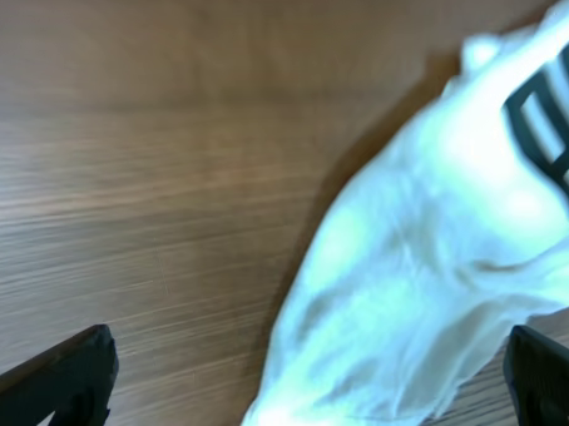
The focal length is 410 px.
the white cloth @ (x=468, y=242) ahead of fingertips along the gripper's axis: 15 cm
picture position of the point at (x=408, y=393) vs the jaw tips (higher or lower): lower
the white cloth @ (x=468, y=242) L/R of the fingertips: right
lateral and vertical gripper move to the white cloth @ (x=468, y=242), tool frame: 10 cm to the right, 6 cm down
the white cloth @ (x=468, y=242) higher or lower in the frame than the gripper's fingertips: higher
